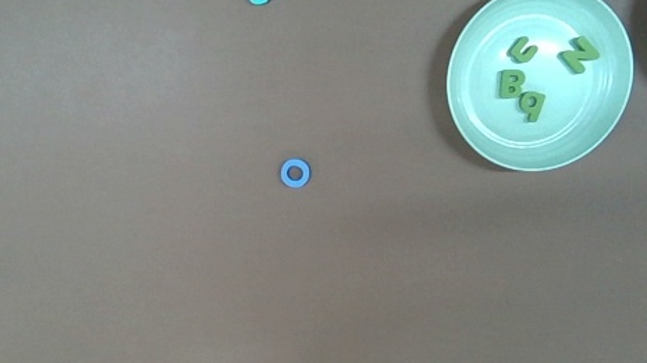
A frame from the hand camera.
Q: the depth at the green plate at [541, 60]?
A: 23.1 inches
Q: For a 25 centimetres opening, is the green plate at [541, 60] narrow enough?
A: yes
